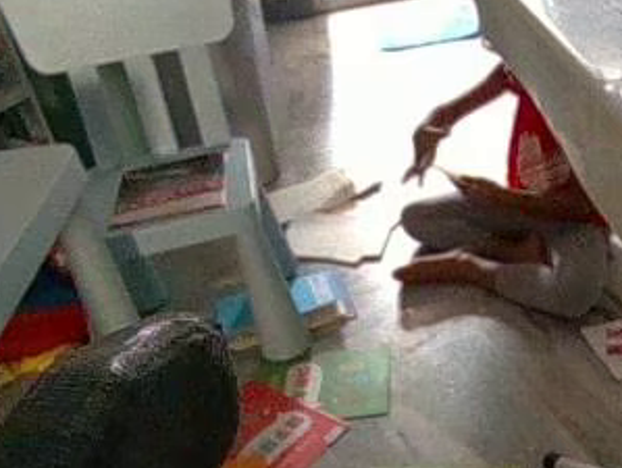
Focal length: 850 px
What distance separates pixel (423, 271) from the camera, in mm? 1382 mm
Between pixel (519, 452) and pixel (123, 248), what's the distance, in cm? 60.6 cm
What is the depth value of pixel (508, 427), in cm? 107.9 cm
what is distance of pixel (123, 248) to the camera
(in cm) 121.4 cm
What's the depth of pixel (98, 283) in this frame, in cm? 111.1 cm
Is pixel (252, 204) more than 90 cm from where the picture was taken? yes
